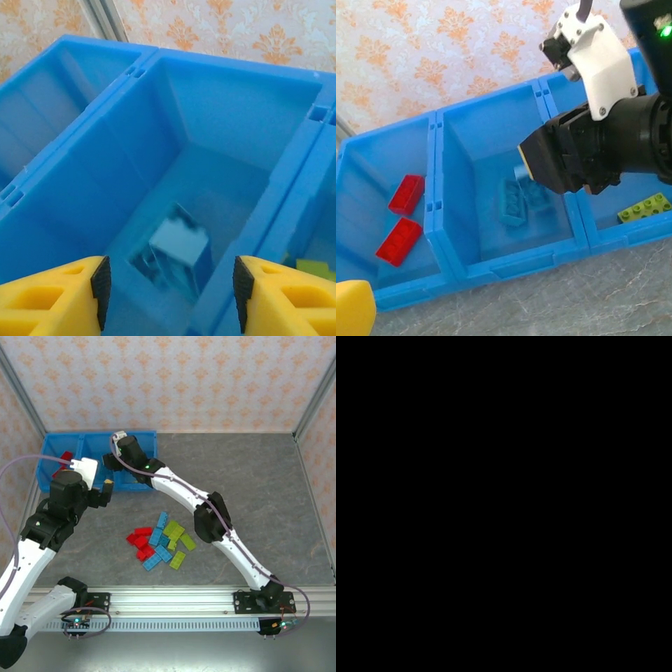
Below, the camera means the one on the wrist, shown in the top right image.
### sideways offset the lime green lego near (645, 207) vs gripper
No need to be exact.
Right 142 mm

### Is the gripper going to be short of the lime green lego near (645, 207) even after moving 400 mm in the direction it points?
No

